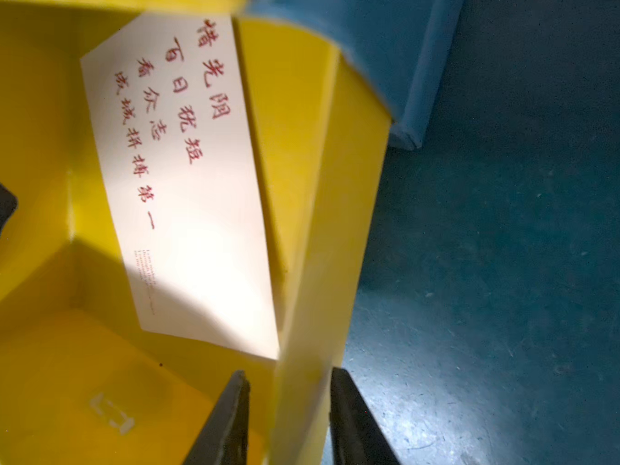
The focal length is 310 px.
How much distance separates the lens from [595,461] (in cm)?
16.4

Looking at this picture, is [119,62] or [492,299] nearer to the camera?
[119,62]

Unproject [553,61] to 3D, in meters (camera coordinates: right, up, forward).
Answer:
(0.112, 0.074, 0.152)

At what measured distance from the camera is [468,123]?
0.167m

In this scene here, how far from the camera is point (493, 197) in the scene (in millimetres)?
167

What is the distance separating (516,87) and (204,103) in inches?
5.83

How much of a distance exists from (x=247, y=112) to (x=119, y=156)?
80 millimetres

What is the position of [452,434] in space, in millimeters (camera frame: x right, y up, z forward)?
(78, -104, 185)

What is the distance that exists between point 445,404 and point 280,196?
151 mm

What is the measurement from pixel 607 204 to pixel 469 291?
6.7cm

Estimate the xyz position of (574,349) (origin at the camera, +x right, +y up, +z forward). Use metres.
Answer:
(0.123, -0.051, 0.162)

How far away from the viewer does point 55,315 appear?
176 millimetres

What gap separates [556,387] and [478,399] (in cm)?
3.5

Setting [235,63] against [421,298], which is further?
[421,298]

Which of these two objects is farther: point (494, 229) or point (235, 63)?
point (494, 229)

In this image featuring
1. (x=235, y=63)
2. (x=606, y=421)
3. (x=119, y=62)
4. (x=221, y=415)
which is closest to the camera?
(x=221, y=415)

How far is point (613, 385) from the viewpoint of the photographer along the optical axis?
0.158 metres

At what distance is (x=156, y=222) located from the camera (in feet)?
0.464

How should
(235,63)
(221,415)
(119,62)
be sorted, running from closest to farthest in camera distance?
(221,415)
(235,63)
(119,62)

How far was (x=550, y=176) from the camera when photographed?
0.158 m

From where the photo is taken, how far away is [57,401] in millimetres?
132

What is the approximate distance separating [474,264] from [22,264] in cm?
24.5

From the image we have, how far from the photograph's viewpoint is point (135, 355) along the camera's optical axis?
16.3 centimetres
